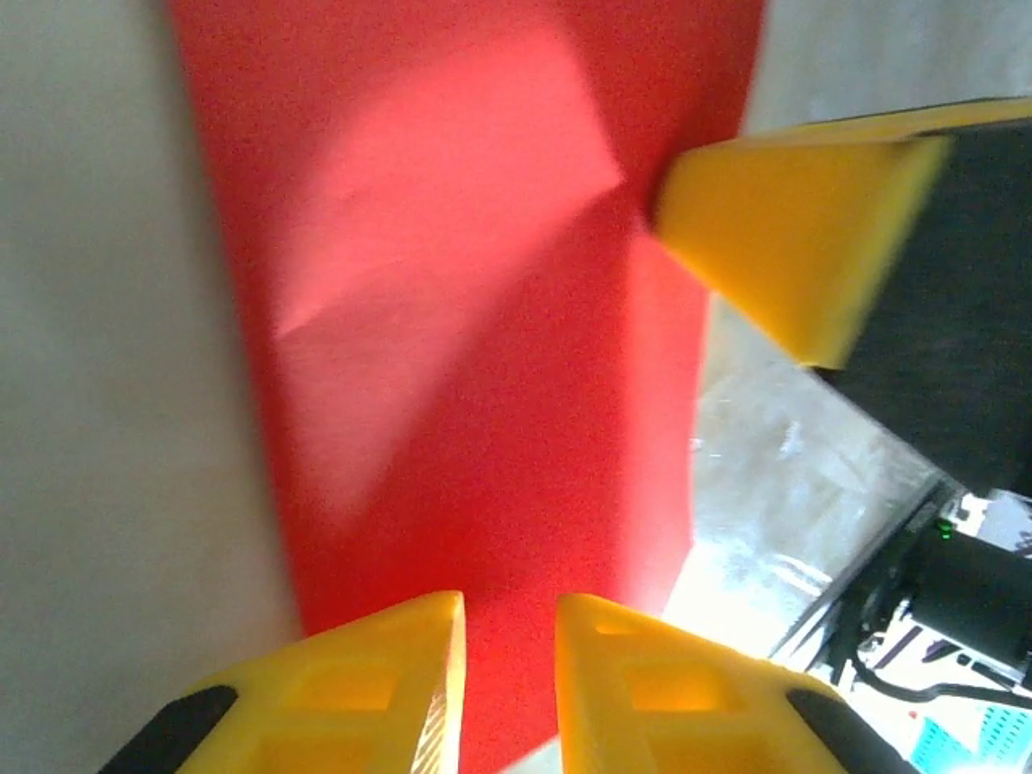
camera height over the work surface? 0.067 meters
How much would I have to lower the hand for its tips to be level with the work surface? 0.015 meters
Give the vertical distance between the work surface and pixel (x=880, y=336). 0.041 meters
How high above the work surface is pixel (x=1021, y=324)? 0.054 meters
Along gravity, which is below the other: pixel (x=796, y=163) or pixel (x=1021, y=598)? pixel (x=796, y=163)
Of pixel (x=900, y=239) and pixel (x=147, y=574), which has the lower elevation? pixel (x=147, y=574)
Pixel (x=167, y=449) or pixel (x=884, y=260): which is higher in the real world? pixel (x=884, y=260)
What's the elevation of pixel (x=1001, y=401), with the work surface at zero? 0.055 meters
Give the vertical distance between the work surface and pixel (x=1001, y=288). 0.051 meters
